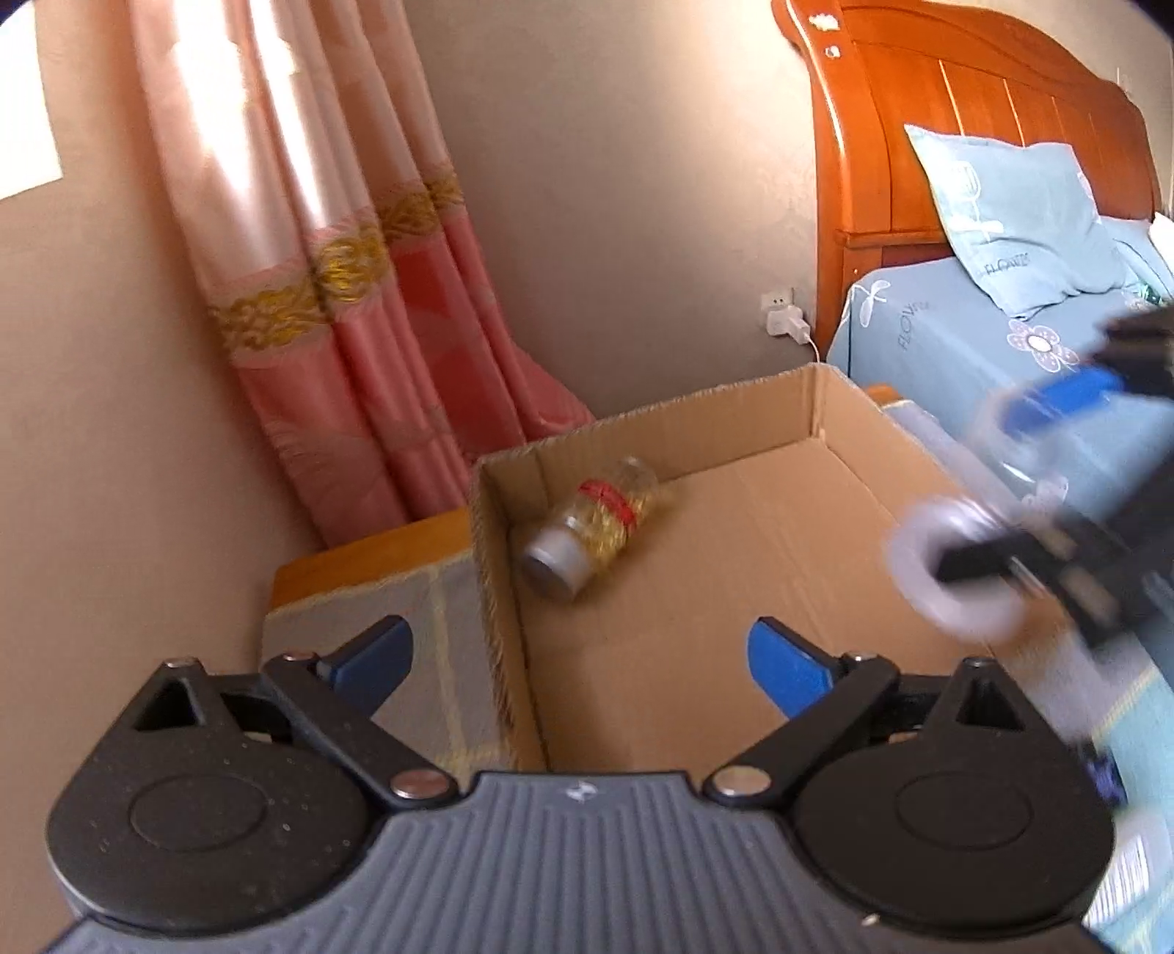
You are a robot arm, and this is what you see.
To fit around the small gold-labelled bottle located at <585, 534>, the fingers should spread 4.1cm.
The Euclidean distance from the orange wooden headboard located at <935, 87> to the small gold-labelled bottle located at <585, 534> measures 119.0cm.
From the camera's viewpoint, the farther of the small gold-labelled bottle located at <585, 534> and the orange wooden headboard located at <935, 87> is the orange wooden headboard.
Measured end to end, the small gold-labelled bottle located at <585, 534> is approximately 9.7cm.
